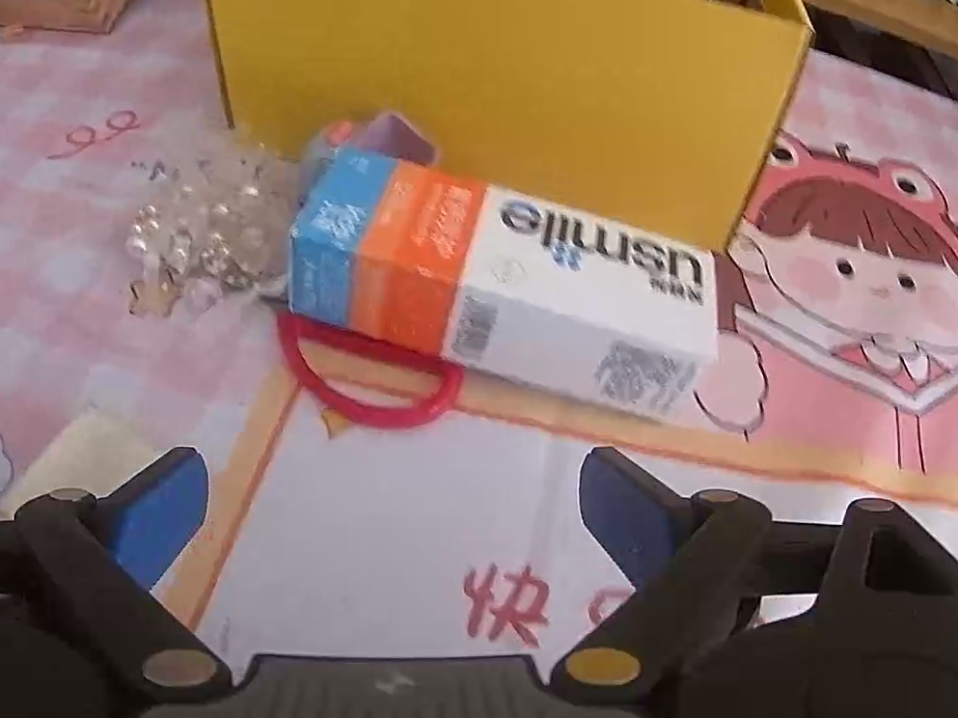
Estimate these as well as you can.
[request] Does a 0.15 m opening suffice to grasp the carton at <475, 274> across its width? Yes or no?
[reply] Yes
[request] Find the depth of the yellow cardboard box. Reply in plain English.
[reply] The range from the camera to the yellow cardboard box is 0.252 m.
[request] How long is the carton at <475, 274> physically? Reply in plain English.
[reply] In the real world, the longest dimension of the carton at <475, 274> is about 0.145 m.
